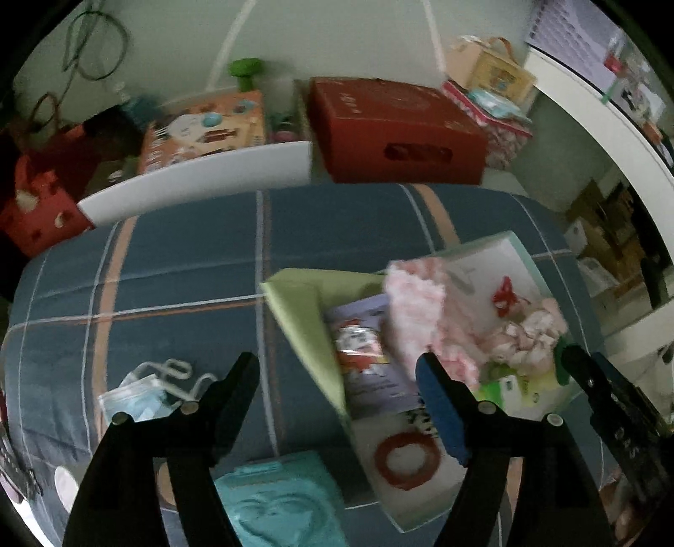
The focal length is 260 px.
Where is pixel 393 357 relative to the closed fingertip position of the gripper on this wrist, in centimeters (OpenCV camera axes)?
(4.4, 1.7, 5.9)

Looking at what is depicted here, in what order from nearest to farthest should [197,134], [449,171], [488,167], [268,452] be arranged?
1. [268,452]
2. [197,134]
3. [449,171]
4. [488,167]

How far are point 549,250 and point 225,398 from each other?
1.534 feet

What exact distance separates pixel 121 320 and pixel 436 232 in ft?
1.293

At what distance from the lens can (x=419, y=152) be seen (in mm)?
397

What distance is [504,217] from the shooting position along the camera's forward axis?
33.7 centimetres

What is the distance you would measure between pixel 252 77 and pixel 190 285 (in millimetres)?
455

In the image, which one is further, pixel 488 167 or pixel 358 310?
pixel 488 167

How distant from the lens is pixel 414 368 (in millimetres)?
184

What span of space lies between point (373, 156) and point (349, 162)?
43 mm

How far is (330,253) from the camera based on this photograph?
275 mm

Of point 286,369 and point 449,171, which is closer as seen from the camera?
point 286,369

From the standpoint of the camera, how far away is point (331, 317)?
8.36 inches

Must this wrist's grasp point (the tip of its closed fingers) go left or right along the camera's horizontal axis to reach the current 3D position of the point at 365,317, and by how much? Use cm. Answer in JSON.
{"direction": "right", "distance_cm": 2.3}

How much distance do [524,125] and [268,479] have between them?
0.786m

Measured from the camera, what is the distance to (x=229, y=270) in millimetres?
255

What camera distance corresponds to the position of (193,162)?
0.280 m

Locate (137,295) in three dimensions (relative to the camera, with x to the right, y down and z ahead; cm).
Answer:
(-22.4, 0.7, 23.0)

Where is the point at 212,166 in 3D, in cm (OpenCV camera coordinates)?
(-16.7, -16.7, 29.3)

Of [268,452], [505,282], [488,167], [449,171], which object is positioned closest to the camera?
[268,452]

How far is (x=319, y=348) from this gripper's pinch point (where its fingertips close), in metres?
0.059

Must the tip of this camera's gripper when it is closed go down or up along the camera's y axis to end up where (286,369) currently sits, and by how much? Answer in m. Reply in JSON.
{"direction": "down", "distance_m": 0.036}

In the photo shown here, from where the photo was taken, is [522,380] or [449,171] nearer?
[522,380]

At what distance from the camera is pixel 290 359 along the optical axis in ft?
0.729

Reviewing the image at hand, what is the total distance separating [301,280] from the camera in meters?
0.206

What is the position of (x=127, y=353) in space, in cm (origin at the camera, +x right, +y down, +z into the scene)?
(-22.0, 6.8, 20.1)

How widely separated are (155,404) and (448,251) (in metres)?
0.319
